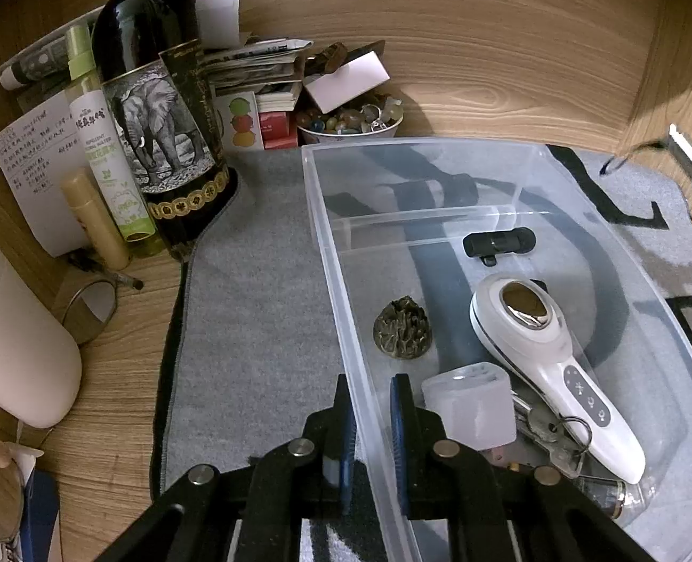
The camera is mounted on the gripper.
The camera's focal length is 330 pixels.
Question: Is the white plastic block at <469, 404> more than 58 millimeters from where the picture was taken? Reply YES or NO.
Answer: YES.

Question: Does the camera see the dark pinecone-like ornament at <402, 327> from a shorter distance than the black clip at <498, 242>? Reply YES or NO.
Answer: YES.

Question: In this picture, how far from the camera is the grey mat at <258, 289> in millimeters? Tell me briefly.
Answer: I'd say 211 millimeters.

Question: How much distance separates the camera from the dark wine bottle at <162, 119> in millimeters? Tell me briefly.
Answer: The camera is 155 millimeters from the dark wine bottle at <162, 119>.

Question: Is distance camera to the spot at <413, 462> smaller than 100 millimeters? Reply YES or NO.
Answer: YES.

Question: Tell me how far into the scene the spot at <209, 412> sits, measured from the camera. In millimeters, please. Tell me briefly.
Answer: I'd estimate 160 millimeters.

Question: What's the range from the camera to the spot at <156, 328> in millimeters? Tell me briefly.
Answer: The spot at <156, 328> sits about 209 millimeters away.

